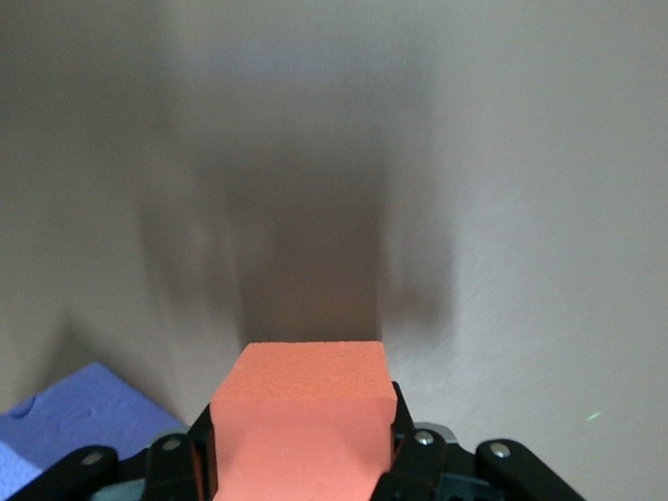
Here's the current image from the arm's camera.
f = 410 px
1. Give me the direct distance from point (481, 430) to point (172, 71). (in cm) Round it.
22
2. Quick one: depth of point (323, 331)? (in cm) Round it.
19
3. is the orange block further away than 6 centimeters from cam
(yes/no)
yes
